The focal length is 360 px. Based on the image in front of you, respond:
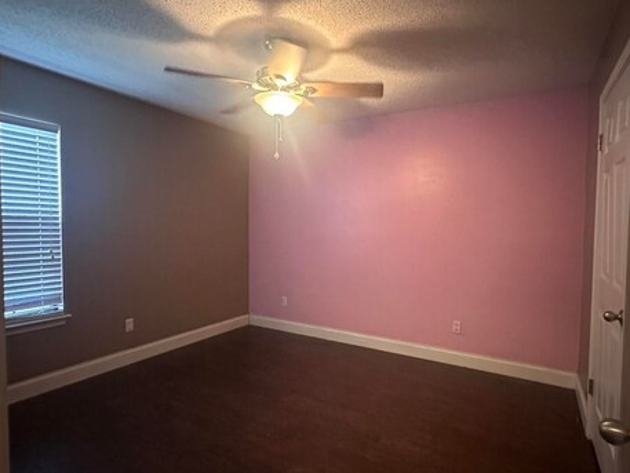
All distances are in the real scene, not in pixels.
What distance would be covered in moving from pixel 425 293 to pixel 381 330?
2.04 ft

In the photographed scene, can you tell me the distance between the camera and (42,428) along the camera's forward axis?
7.72 ft

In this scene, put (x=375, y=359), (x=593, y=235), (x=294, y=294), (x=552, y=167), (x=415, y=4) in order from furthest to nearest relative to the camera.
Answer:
(x=294, y=294), (x=375, y=359), (x=552, y=167), (x=593, y=235), (x=415, y=4)

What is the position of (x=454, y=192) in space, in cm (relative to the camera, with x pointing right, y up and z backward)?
(127, 40, -325)

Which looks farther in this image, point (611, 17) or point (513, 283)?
point (513, 283)

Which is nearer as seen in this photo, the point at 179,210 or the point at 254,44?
the point at 254,44

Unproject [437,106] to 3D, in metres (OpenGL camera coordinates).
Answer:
(1.13, 1.18, -3.28)

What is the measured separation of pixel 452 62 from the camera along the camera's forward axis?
7.89ft

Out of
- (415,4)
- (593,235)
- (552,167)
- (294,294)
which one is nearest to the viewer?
(415,4)

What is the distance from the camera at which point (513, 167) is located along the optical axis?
9.77 ft

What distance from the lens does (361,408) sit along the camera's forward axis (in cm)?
254

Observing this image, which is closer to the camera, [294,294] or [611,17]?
[611,17]

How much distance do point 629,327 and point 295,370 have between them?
246 centimetres

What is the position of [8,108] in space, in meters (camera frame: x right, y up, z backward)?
(-2.08, 0.87, -2.61)

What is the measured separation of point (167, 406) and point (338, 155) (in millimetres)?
2730

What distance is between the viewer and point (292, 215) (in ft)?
13.8

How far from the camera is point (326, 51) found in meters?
2.29

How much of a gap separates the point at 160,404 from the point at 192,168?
2.23m

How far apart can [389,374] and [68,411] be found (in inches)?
93.8

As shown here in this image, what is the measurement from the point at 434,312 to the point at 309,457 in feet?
6.08

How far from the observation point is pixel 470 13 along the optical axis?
6.07 feet

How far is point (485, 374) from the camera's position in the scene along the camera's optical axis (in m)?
3.06

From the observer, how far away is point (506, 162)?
301 cm
